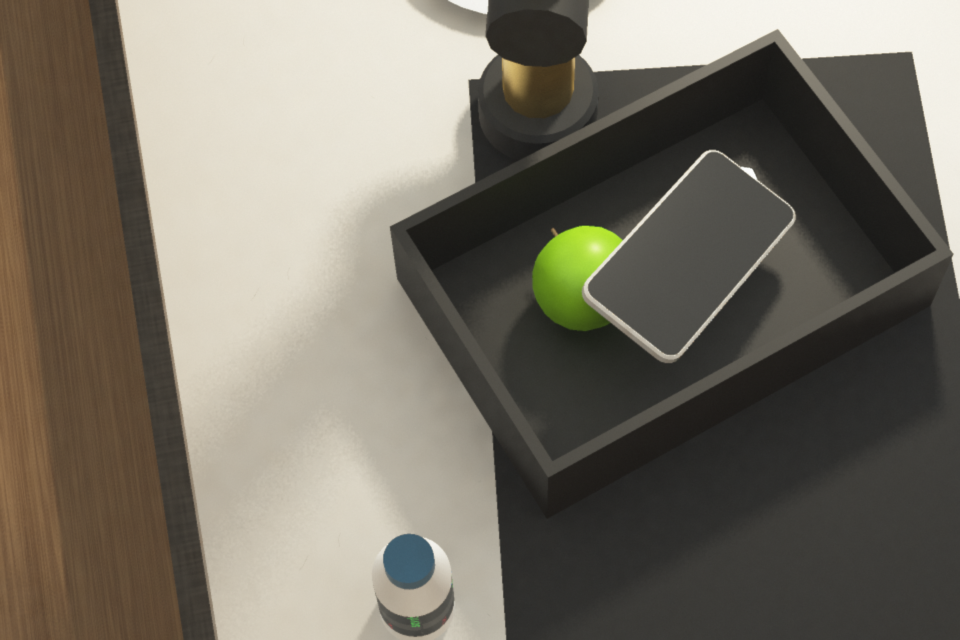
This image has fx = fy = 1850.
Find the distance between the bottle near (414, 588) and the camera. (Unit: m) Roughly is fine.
1.1 m
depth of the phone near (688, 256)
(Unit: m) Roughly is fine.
1.2 m
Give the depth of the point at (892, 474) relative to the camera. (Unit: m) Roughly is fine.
1.2 m
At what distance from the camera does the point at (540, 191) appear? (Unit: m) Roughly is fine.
1.2 m
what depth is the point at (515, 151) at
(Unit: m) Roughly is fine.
1.3 m
